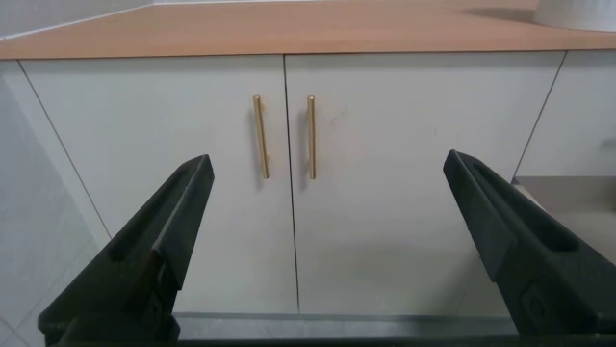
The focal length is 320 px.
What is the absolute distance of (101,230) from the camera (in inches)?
25.54

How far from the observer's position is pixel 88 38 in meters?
0.480

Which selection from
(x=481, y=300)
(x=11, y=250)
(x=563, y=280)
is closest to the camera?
(x=563, y=280)

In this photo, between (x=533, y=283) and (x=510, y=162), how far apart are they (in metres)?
0.552

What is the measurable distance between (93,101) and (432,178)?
586mm

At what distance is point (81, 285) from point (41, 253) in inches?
25.55

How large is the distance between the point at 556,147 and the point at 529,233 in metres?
0.578

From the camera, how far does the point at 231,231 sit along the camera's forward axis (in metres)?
0.644

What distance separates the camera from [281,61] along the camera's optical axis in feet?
1.471

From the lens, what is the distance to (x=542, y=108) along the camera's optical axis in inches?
18.96

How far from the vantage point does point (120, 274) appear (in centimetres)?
7.1

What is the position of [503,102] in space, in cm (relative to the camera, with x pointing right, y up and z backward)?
(31.0, 12.2, -47.8)

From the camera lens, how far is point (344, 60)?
447mm

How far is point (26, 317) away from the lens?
524mm

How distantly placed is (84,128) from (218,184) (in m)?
0.240

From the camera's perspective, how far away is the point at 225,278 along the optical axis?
0.732 m

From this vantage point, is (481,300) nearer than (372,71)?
No

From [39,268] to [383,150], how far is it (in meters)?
0.642

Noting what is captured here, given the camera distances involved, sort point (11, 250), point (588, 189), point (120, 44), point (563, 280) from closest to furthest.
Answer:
1. point (563, 280)
2. point (120, 44)
3. point (11, 250)
4. point (588, 189)

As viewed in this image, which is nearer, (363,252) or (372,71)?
(372,71)

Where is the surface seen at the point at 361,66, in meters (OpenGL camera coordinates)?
(0.081, 0.166, -0.452)

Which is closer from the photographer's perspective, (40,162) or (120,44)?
(120,44)

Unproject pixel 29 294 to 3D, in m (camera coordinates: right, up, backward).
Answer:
(-0.478, -0.197, -0.528)
